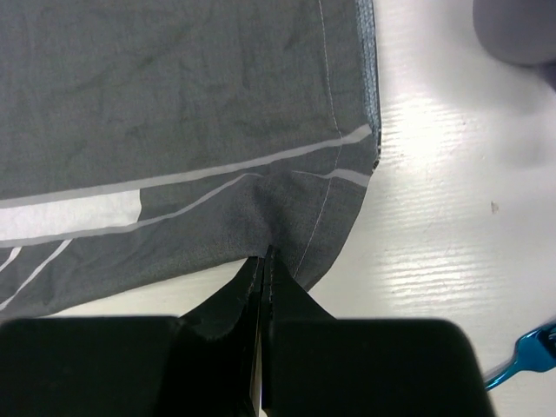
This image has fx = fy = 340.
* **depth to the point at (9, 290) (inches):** 10.0
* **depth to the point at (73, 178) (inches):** 9.5
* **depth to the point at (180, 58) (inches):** 8.6
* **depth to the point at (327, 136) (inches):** 8.1
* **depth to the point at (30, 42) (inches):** 9.3
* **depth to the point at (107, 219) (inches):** 9.4
